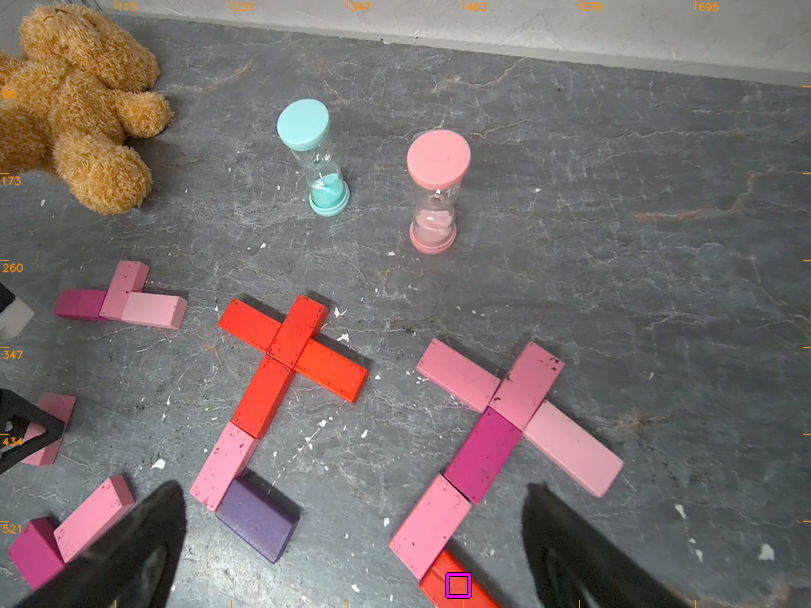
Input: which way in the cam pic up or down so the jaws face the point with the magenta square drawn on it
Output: down
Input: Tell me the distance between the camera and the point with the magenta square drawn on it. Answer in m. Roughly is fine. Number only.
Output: 0.23
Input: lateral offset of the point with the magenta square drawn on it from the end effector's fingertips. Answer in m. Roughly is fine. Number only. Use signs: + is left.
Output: -0.07
